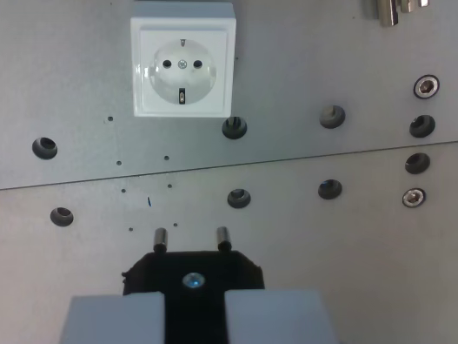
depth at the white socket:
30.0cm.
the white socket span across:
5.9cm.
